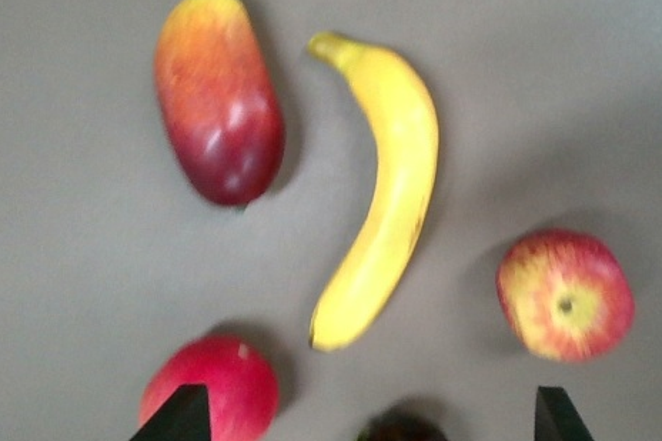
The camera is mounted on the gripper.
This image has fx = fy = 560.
<question>Which side of centre would the apple seen at (565, 296) appear on in a copy of this photo wrongly mirrored left-to-right once, right or left?</question>
<answer>left</answer>
<question>If the photo were a map with north at the top, would the apple seen at (565, 296) be north of the banana seen at (391, 93)?</question>
<answer>no</answer>
